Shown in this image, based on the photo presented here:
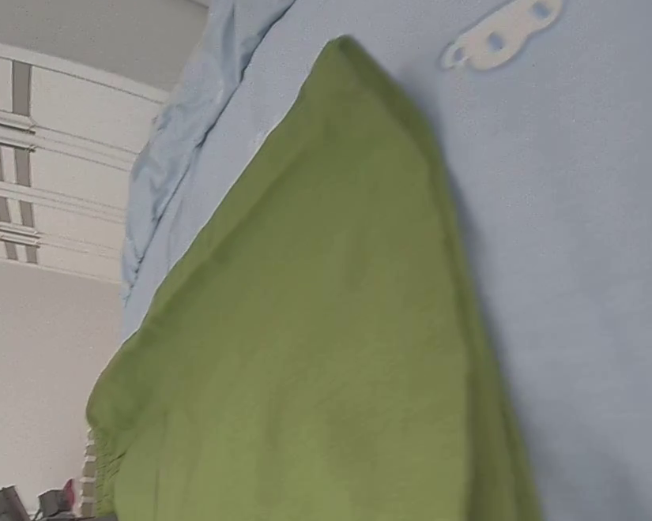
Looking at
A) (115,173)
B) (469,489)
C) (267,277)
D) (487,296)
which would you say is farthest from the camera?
(115,173)

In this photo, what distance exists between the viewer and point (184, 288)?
0.837 ft

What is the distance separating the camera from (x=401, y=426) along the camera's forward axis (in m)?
0.099

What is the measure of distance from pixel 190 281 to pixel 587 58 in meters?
0.225

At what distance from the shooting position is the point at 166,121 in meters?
0.729

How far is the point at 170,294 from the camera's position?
26.4 centimetres

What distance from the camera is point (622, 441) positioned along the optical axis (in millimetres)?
62

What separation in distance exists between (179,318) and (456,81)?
0.215m

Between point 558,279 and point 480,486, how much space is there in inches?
2.08

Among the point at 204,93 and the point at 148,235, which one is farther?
the point at 148,235

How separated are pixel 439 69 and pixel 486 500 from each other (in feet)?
0.517

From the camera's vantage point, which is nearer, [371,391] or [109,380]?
[371,391]

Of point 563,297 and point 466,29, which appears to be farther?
point 466,29

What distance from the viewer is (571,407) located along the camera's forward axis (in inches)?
2.95

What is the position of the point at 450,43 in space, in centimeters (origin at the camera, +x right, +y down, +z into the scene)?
(4.7, -9.1, 16.2)

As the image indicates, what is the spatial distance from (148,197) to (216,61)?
0.406 m

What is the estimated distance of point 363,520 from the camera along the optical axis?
0.305 feet

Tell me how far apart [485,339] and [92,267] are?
2593 mm

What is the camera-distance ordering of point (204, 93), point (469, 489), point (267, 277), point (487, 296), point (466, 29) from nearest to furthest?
point (469, 489) < point (487, 296) < point (466, 29) < point (267, 277) < point (204, 93)

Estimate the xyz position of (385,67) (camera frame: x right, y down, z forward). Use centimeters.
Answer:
(2.7, -9.6, 20.3)

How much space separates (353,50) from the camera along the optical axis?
15.6cm

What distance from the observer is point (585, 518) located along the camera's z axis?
6.1 centimetres

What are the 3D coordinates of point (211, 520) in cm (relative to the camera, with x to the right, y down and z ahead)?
(-6.1, 12.2, 17.0)
